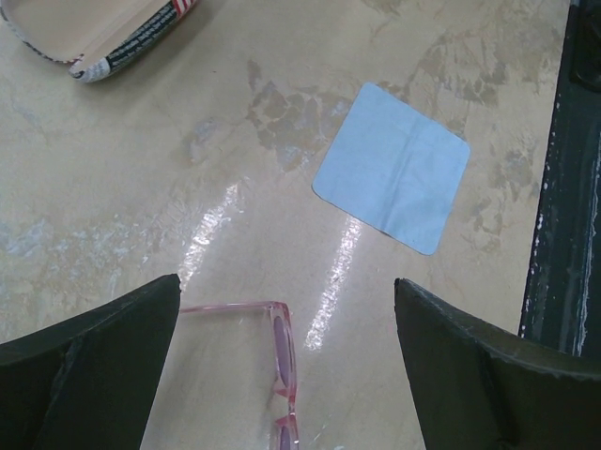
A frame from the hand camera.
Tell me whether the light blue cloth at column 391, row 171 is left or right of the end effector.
Right.

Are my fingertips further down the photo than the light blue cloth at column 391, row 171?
Yes.

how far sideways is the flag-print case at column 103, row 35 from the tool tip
6.6 in to the left.

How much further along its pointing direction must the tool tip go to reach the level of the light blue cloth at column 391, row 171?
About 7.7 in.

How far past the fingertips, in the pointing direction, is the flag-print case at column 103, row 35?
About 10.1 in.

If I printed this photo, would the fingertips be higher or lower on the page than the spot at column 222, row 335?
Higher.

